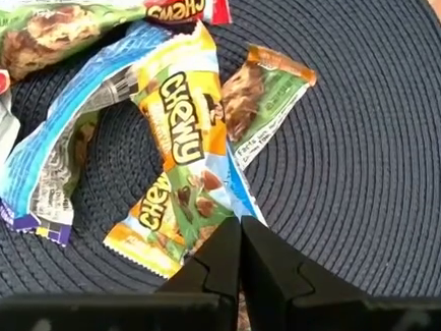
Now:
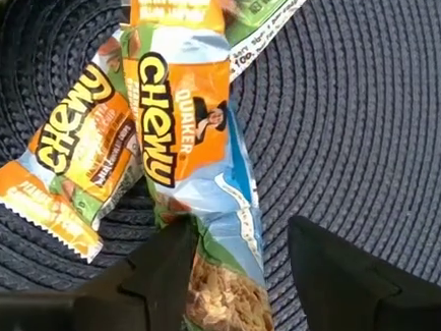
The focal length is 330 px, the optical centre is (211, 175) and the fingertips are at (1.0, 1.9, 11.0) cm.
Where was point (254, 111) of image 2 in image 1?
[265, 180]
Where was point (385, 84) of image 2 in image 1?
[368, 162]
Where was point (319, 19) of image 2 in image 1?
[317, 115]
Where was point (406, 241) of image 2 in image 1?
[386, 285]
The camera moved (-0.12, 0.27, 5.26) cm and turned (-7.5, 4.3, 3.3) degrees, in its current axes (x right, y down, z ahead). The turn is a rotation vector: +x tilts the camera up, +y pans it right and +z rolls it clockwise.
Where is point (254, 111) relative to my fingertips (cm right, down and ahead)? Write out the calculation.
Same point in image 1: (265, 180)
Lens distortion: small
Without the rotation = (265, 180) rotated by (7.5, -4.3, -3.3) degrees = (239, 134)
Disparity in y = 134 − 111 = 23 px
Pixels from centre = 134 − 175 = -41 px
Depth = (focal length × move down − pixels from centre × move ahead) / disparity = (330 × 0.27 − (-41) × 5.26) / 23 = (89.1 − (-215.66)) / 23 = 304.76 / 23 = 13.3 cm
Right of the camera = (x − centre x) × depth / focal length = (254 − 211) × 13.3 / 330 = 1.7 cm
Down from the camera = (y − centre y) × depth / focal length = (111 − 175) × 13.3 / 330 = -2.6 cm
Offset = (right, down, depth) − fingertips = (1.7, -2.6, 13.3) − (1.0, 1.9, 11.0) = (0.7, -4.5, 2.3) cm
Between the fingers? no
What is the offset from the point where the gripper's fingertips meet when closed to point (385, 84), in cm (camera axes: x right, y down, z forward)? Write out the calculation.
Same point in image 1: (368, 162)
Lens distortion: small
Without the rotation = (368, 162) rotated by (7.5, -4.3, -3.3) degrees = (339, 111)
Disparity in x = 339 − 385 = -46 px
Pixels from centre = 339 − 211 = 128 px
Depth = (focal length × move right − pixels from centre × move ahead) / disparity = (330 × (-0.12) − 128 × 5.26) / (-46) = (-39.6 − 673.28) / (-46) = -712.88 / (-46) = 15.5 cm
Right of the camera = (x − centre x) × depth / focal length = (385 − 211) × 15.5 / 330 = 8.2 cm
Down from the camera = (y − centre y) × depth / focal length = (84 − 175) × 15.5 / 330 = -4.3 cm
Offset = (right, down, depth) − fingertips = (8.2, -4.3, 15.5) − (1.0, 1.9, 11.0) = (7.2, -6.2, 4.5) cm
Between the fingers? no
